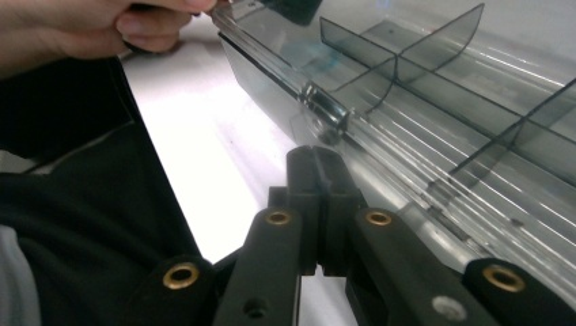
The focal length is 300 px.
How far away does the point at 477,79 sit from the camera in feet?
0.501

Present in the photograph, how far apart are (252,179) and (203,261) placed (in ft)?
0.266

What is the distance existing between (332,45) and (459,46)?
7.2 centimetres

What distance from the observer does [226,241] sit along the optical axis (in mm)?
124

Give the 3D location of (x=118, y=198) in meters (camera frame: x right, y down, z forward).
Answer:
(-0.137, 0.030, 0.240)

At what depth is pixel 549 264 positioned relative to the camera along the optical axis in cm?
8.7

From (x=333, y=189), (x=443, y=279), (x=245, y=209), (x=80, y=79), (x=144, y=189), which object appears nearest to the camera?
(x=443, y=279)

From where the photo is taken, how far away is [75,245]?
203mm

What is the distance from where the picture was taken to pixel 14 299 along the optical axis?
169 millimetres

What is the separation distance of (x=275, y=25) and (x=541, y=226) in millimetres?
154

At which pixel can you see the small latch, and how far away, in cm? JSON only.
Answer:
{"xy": [325, 107], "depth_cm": 9.4}

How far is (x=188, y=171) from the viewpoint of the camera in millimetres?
155

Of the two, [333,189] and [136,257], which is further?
[136,257]

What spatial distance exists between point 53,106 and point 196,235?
1160 millimetres

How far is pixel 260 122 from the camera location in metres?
0.165

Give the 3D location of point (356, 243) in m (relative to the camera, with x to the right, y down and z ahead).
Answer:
(0.016, 0.019, 0.067)

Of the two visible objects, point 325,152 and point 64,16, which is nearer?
point 325,152

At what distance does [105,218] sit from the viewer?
0.225 metres
